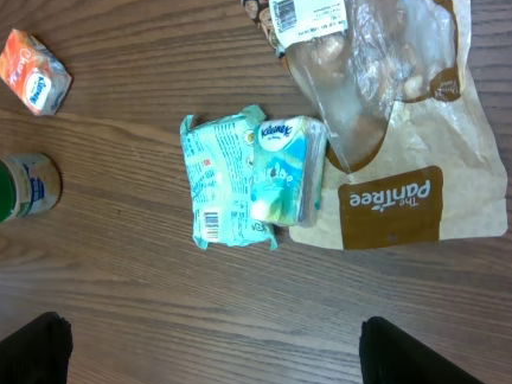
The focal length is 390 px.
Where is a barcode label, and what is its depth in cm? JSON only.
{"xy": [211, 215], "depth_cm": 33.4}
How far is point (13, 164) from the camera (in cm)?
37.5
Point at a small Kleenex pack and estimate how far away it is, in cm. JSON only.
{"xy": [290, 146], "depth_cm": 26.0}
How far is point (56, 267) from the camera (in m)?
0.450
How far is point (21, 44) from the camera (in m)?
0.377
